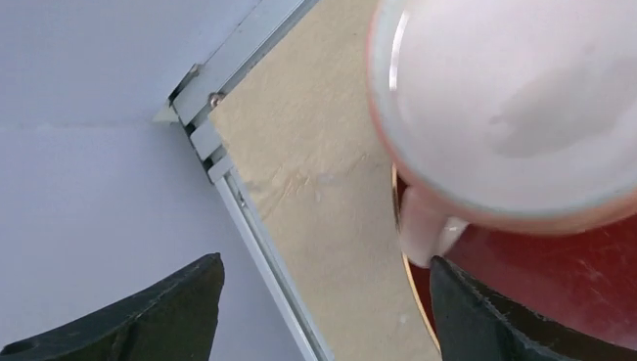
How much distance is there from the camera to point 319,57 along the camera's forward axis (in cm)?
22.2

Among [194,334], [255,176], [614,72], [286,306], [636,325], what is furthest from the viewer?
[286,306]

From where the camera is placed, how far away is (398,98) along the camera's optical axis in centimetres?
9.9

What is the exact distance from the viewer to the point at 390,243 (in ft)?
0.700

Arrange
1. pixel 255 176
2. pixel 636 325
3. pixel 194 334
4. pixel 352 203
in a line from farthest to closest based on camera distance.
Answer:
pixel 255 176
pixel 352 203
pixel 636 325
pixel 194 334

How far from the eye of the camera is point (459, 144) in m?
0.092

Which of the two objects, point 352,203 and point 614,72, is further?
point 352,203

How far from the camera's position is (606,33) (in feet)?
0.235

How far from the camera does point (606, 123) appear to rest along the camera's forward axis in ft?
0.249

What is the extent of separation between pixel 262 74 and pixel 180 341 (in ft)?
0.556

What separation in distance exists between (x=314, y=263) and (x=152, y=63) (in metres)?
0.156

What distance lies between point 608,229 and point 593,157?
0.100 metres

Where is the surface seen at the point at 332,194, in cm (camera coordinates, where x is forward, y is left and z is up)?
(23.0, -0.8, -0.8)

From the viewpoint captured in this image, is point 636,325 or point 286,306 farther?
point 286,306

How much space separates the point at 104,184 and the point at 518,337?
261 millimetres

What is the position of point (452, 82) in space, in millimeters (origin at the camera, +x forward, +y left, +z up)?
(89, -29, 21)

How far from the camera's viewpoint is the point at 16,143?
24.8cm

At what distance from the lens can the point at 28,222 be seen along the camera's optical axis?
230 mm

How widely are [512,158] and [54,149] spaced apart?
0.264m

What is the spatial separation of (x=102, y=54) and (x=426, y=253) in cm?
20.0

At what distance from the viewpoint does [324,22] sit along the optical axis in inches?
8.57

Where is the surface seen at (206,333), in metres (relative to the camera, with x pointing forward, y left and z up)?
(0.130, 0.034, -0.047)

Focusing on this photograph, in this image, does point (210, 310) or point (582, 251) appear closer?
point (210, 310)
